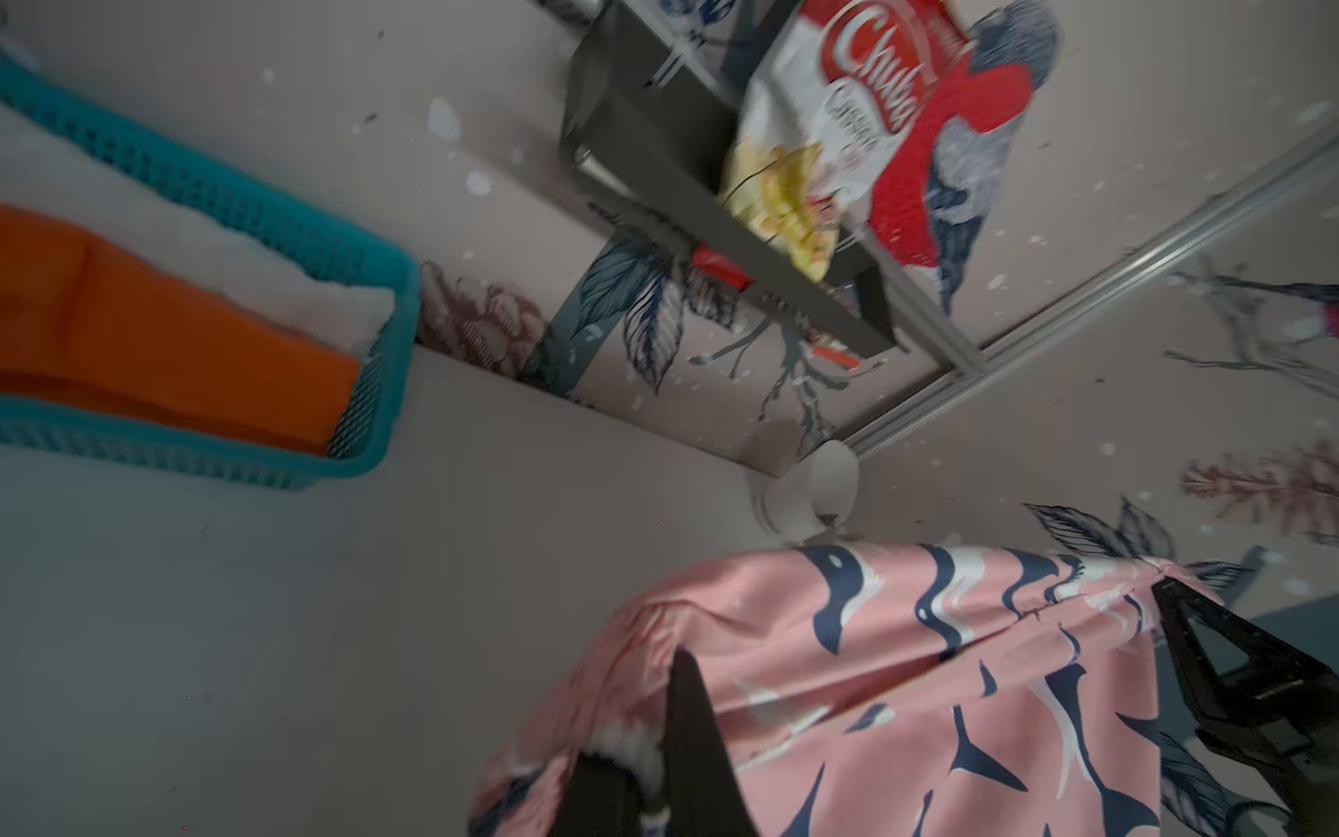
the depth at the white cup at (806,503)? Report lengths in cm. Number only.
78.4
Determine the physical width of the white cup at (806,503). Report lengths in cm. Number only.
11.9
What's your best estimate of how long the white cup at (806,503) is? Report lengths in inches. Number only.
7.4
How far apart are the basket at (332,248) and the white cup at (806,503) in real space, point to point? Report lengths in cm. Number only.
71.6
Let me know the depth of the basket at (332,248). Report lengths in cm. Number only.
46.6
